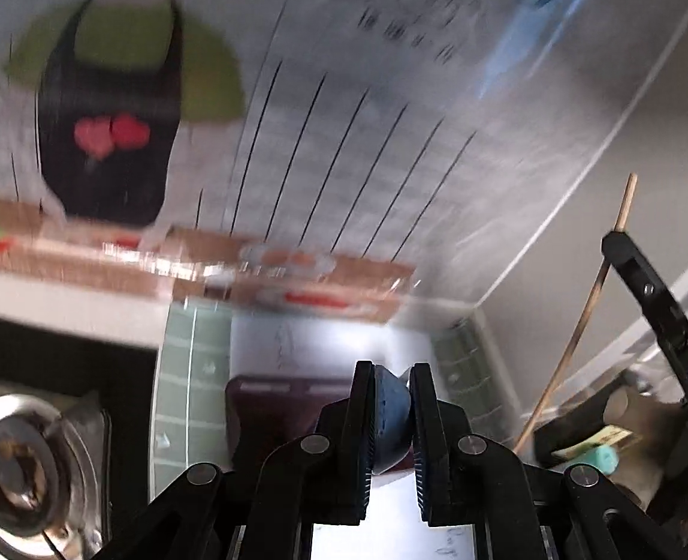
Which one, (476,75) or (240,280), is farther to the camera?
(240,280)

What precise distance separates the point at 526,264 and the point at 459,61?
0.313 meters

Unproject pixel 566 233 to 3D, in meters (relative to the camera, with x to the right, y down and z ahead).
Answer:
(0.290, -0.062, 0.419)

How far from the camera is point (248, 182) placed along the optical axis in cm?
35.4

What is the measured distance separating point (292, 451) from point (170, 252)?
1.264ft

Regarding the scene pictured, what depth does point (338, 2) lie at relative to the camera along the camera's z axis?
0.235 m

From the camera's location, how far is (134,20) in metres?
0.211

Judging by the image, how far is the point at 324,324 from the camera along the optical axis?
506mm

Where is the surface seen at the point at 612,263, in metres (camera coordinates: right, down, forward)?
(0.139, -0.009, 0.155)

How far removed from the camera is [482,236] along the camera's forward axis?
45.7 centimetres

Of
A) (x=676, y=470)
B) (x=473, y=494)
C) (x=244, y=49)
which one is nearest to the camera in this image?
(x=473, y=494)

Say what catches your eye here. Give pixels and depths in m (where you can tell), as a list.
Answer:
- gas burner [24, 470]
- purple utensil holder [263, 410]: 0.291 m

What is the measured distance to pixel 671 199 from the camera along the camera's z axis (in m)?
0.272

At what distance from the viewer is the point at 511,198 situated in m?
0.414

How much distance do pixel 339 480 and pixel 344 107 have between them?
30.9 cm

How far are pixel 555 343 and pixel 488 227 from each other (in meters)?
0.176

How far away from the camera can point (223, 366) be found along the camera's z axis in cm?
41.3

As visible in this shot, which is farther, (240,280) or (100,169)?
(240,280)
